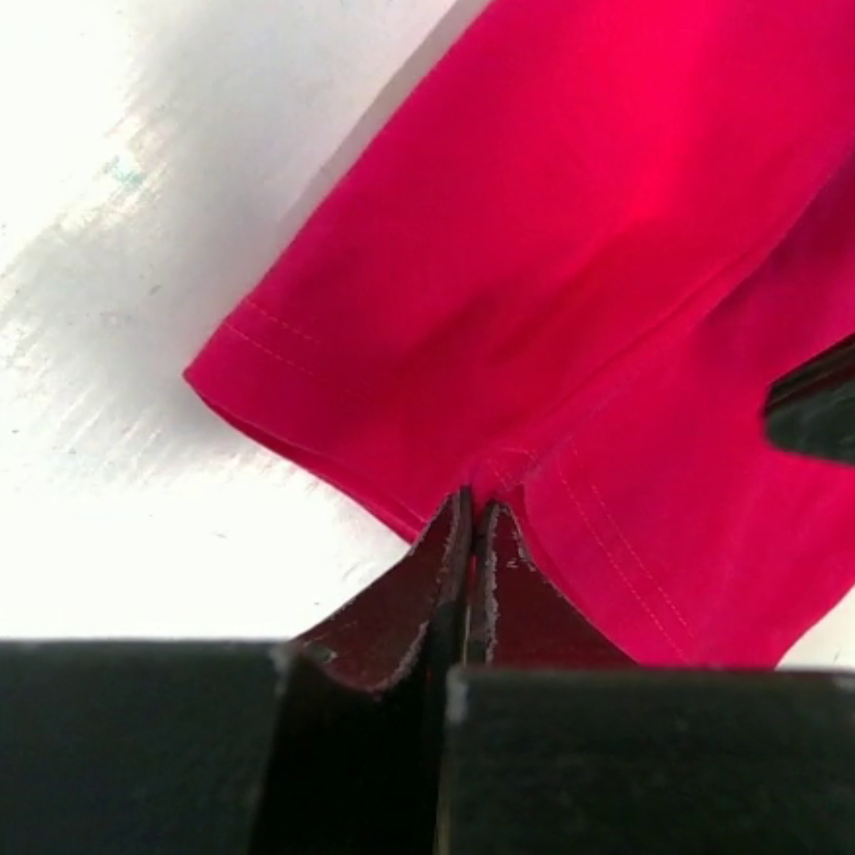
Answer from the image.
Do we move right or left to line up with the red cloth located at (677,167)? right
How far does the hand have to reach forward to get level with the red cloth (meters)? Roughly is fine. 0.08
